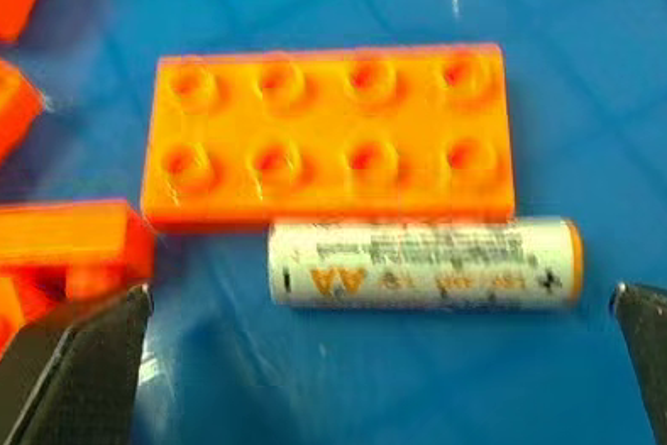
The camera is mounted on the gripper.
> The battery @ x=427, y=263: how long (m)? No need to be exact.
close to 0.05 m
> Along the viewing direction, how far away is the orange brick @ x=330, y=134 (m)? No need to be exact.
The depth is 0.12 m.
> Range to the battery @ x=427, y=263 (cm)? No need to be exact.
Maybe 11 cm.
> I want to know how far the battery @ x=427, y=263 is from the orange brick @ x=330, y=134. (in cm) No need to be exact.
The distance is about 3 cm.
